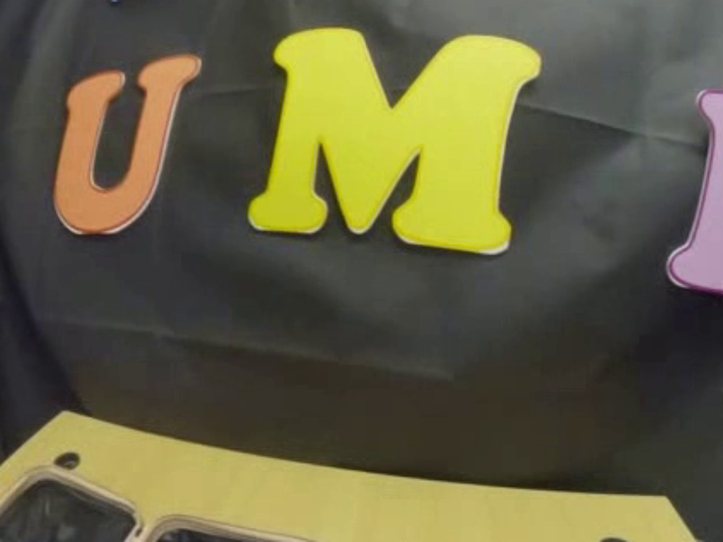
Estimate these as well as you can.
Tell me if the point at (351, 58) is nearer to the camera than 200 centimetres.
Yes.
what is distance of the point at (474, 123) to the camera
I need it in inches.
Around 27.7 inches.
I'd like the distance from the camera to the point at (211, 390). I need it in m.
Around 0.798 metres.
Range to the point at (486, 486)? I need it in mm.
Around 759 millimetres.
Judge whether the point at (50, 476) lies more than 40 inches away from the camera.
No.
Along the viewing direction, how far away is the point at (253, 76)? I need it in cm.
Around 74.5 centimetres.
